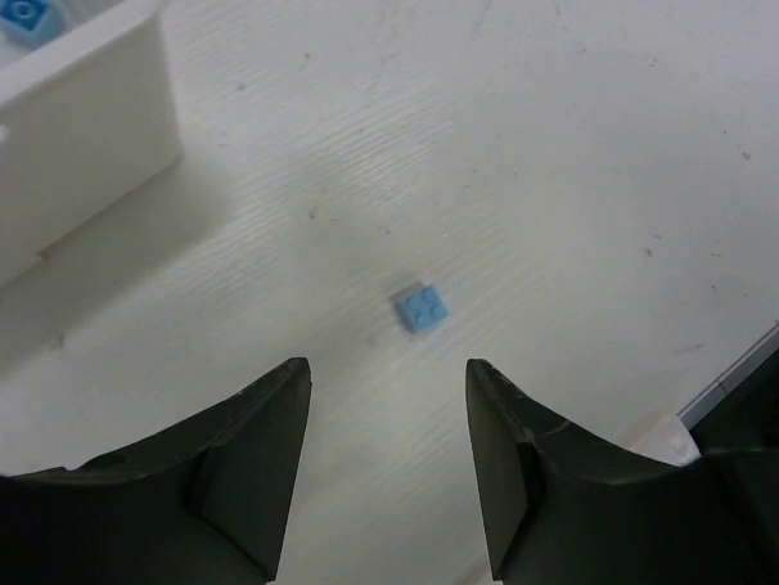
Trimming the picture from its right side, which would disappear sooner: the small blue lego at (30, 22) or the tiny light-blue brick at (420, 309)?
the tiny light-blue brick
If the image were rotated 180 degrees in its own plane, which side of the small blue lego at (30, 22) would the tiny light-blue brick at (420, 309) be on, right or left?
left
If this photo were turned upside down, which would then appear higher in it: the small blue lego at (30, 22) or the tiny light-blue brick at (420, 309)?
the tiny light-blue brick
